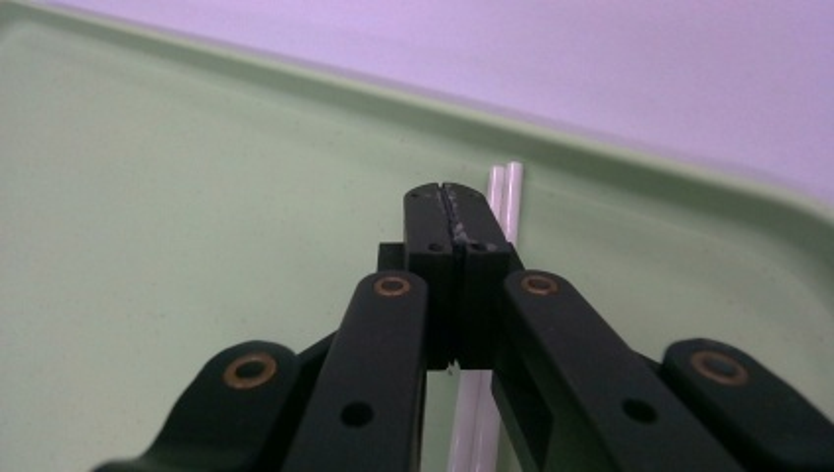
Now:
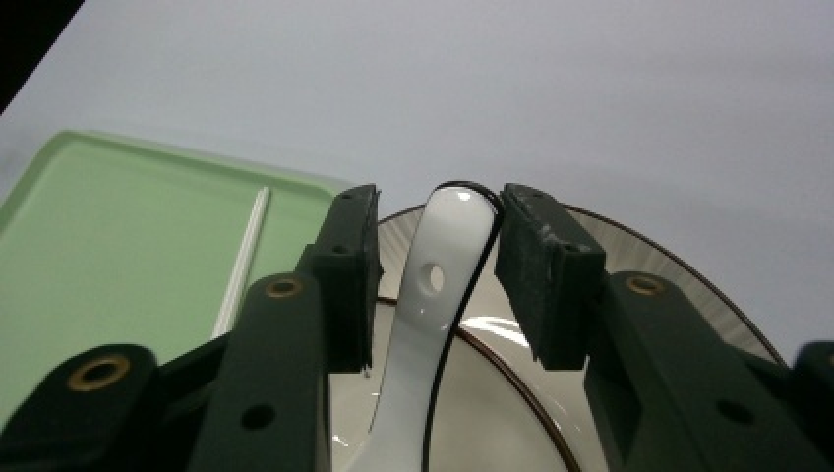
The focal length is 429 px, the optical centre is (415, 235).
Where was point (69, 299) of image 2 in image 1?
[57, 343]
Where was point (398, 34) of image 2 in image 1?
out of view
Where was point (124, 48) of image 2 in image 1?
out of view
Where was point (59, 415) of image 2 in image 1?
on the gripper
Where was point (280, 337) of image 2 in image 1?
on the gripper
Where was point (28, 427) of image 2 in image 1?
on the gripper
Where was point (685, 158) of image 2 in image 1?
out of view
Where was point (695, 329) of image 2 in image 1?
on the gripper
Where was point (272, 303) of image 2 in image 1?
on the gripper
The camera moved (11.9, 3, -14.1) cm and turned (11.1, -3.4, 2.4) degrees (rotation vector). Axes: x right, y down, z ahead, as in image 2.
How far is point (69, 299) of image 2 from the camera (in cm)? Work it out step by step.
In image 1: (57, 343)
Lens distortion: small
With the camera's turn undone = (57, 343) rotated by (-11.1, 3.4, -2.4) degrees = (81, 445)
Parallax in y = 445 − 299 = 146 px
Pixels from centre = 445 − 235 = 210 px
Depth = (focal length × move down − pixels from centre × move ahead) / parallax = (429 × 3 − 210 × (-14.1)) / 146 = (1287 − (-2961)) / 146 = 4248 / 146 = 29.1 cm
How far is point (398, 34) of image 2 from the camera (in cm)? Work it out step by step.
In image 1: out of view, so can't triangulate
Depth by eye ≈ 25.8 cm
